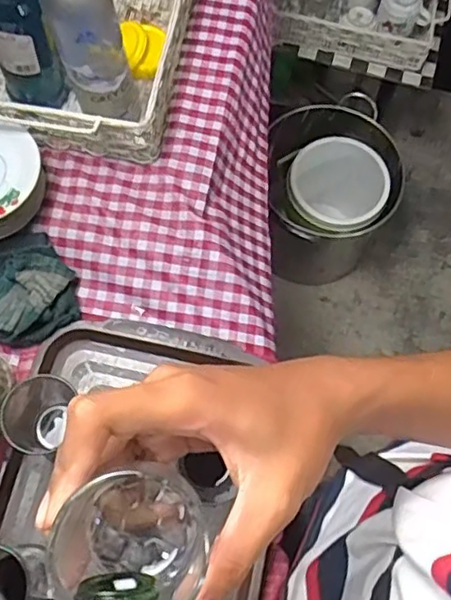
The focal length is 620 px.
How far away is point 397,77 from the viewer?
135.8 cm

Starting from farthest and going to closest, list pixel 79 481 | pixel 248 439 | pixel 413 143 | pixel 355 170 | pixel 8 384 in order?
pixel 413 143 > pixel 355 170 > pixel 8 384 > pixel 248 439 > pixel 79 481

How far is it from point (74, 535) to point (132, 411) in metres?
0.07

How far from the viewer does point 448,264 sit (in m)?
1.62

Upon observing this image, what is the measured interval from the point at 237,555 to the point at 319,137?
4.181 feet

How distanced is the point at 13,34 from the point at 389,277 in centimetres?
115.7

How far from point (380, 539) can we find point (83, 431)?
0.29 m

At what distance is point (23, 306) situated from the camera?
721 mm

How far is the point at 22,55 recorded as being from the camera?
0.72 metres

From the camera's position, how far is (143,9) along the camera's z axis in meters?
0.88

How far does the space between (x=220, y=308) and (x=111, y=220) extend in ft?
0.58

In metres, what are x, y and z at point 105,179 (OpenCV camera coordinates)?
(-0.156, -0.157, 0.802)

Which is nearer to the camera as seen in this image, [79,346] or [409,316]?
[79,346]

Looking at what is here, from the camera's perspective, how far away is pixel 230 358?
74.4 centimetres

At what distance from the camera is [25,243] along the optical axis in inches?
30.28

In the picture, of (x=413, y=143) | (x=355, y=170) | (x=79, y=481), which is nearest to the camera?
(x=79, y=481)

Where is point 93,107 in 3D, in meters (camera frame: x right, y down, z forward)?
(-0.162, -0.236, 0.753)

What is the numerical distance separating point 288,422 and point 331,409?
1.10 inches

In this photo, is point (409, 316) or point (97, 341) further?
point (409, 316)

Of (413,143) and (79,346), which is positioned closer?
(79,346)

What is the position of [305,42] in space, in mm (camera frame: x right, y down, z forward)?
(169, -545, 1295)

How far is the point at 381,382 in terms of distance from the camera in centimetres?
30.6

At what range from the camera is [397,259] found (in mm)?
1613
